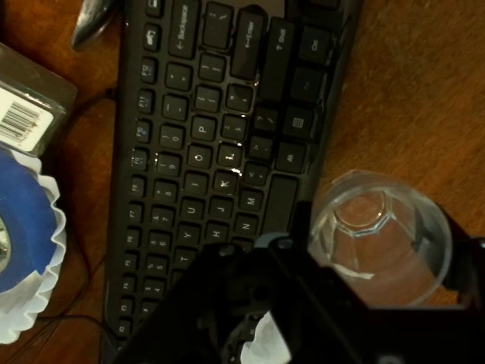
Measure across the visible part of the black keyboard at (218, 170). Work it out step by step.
Physical size ≈ 13.5 cm
Opposite edges: (113, 163), (319, 177)
Size in the image = √((319 − 113)² + (177 − 163)²) = 206 px
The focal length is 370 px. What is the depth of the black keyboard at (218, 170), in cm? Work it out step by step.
Depth = focal length × physical size / size in the image = 370 × 13.5 / 206 = 24.2 cm
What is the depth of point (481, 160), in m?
0.26
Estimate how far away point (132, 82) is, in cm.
22.5
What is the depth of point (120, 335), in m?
0.28
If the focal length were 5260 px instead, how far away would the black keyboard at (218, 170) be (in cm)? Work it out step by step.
Depth = focal length × physical size / size in the image = 5260 × 13.5 / 206 = 344.7 cm
